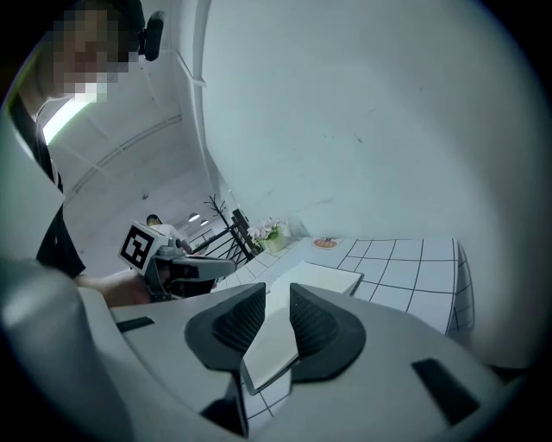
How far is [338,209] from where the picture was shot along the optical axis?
0.394m

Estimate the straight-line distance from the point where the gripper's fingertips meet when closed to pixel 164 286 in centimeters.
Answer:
19.3

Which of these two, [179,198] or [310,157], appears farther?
[179,198]

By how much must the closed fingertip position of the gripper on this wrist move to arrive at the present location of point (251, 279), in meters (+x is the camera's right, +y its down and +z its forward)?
(-0.103, 0.207, 0.417)

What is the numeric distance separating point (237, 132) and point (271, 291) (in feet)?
2.699

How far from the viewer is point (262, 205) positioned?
0.972m

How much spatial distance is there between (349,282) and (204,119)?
66.06 inches

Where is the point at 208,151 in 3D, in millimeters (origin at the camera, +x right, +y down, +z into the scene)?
(-1051, -1031, 1727)

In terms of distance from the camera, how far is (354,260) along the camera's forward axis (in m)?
0.294

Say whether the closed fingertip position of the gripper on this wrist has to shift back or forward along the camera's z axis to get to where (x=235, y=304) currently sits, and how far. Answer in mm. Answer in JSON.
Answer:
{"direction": "back", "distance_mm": 41}

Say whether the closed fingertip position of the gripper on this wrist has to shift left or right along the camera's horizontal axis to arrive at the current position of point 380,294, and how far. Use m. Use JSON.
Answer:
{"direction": "right", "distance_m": 0.190}

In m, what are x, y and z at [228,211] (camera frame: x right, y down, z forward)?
(-1.262, -0.181, 3.298)

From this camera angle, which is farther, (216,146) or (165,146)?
(165,146)

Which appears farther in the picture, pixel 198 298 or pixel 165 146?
pixel 165 146

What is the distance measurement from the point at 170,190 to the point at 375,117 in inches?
189.74

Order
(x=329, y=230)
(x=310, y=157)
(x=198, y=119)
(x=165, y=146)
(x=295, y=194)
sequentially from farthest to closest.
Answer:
(x=165, y=146), (x=198, y=119), (x=295, y=194), (x=329, y=230), (x=310, y=157)

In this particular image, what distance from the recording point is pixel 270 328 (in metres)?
0.235

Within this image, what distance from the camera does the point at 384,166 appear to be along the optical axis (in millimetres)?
221

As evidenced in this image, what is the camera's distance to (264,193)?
83.0cm

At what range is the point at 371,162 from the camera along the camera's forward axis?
24.2cm

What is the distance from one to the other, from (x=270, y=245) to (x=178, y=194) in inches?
175.56

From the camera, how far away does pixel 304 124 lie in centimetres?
32.7

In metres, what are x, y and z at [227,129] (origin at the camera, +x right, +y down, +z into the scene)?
(-0.340, -0.615, 0.756)

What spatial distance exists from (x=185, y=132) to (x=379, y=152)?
356.9cm

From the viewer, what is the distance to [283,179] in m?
0.571

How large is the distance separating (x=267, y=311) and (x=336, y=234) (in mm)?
345

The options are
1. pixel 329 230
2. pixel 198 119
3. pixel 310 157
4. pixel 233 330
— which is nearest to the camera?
pixel 233 330
